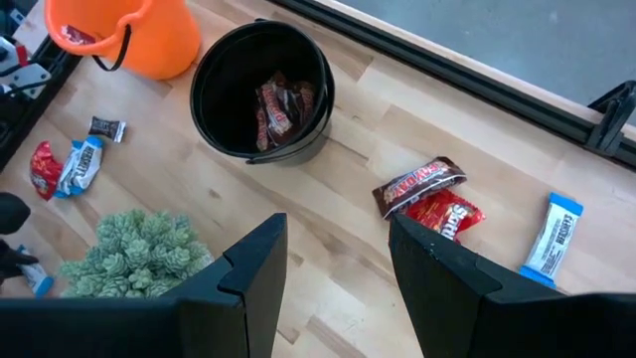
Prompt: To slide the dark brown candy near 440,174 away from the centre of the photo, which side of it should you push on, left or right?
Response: left

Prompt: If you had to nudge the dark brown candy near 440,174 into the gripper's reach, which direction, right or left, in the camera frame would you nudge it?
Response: left

